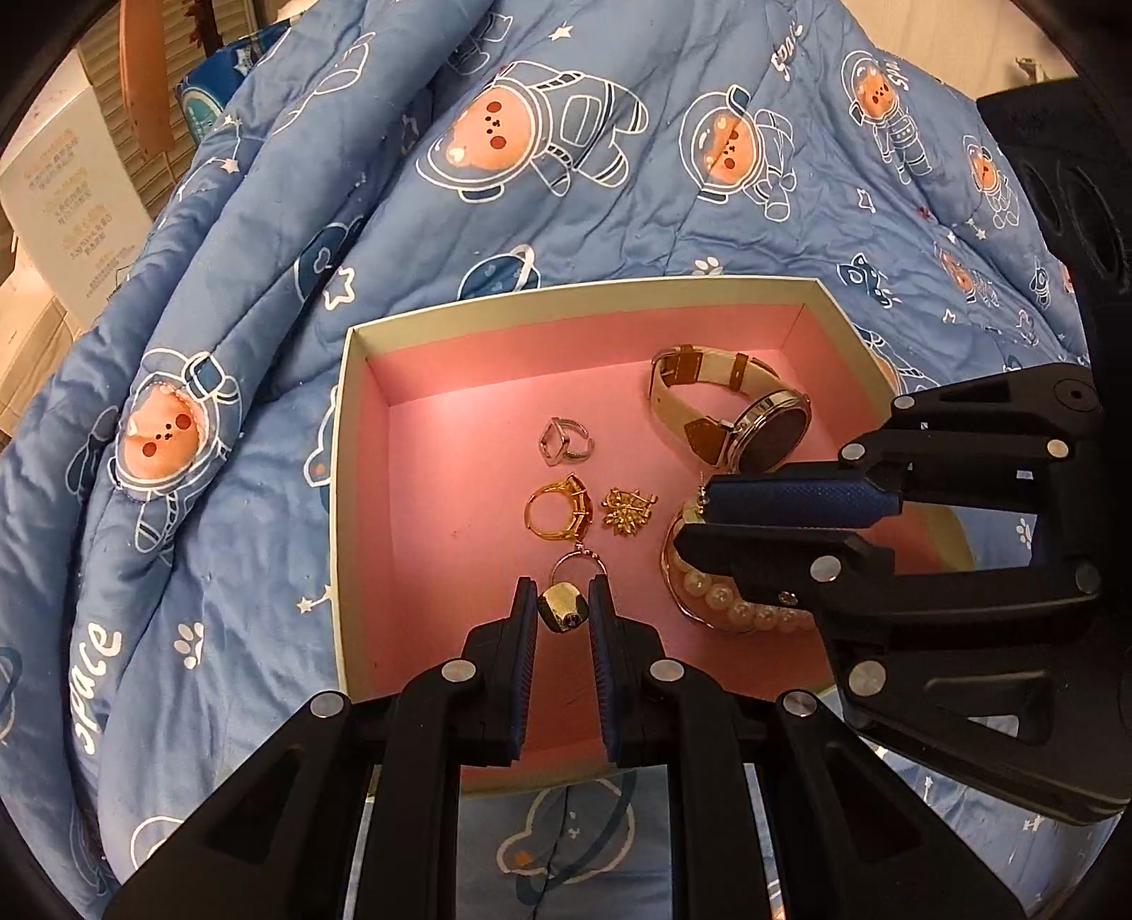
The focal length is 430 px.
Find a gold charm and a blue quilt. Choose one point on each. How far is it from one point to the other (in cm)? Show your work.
Gold charm: at (627, 509), depth ≈ 15.4 cm
Blue quilt: at (407, 154), depth ≈ 17.1 cm
Gap across the image ≈ 21.0 cm
Depth gap = 17.1 - 15.4 = 1.7 cm
Total distance = √(gap across the image² + depth gap²) = √(21.0² + 1.7²) = 21.1 cm
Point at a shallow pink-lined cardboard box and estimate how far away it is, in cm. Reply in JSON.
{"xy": [450, 394], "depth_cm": 17.8}
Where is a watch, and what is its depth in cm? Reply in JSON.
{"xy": [748, 445], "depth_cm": 14.0}
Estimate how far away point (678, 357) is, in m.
0.171
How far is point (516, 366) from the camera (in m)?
0.174
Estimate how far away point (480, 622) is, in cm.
13.8
